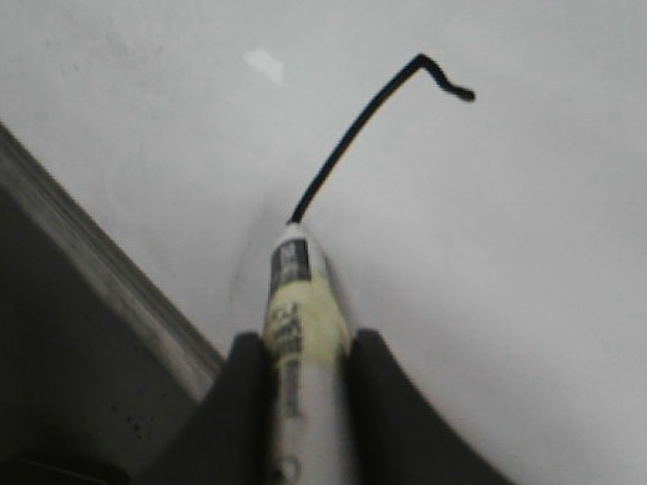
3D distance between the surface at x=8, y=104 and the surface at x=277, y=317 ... 7 inches
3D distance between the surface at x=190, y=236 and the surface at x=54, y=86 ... 3 inches
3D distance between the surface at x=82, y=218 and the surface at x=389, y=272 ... 5 inches
